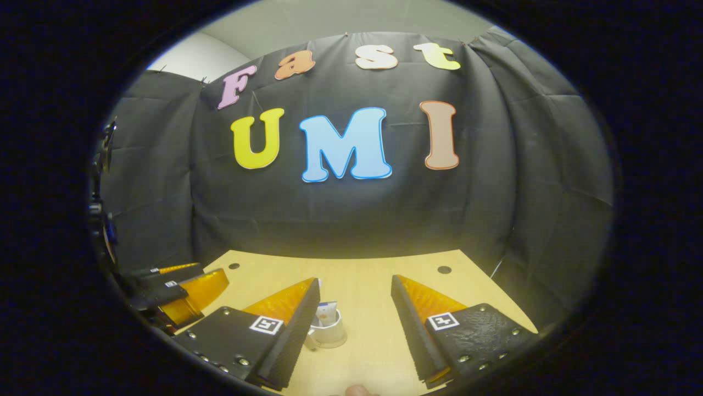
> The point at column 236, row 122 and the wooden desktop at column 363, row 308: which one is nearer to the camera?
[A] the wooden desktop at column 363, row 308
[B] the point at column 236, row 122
A
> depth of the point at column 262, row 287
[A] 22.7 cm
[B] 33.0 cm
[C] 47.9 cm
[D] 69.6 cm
C
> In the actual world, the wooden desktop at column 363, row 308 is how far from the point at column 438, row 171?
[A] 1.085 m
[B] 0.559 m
B
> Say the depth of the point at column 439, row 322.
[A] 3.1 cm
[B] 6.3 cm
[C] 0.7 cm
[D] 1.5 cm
B
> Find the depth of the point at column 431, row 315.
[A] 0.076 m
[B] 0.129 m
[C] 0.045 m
A
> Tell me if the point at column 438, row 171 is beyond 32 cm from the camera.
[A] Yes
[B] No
A
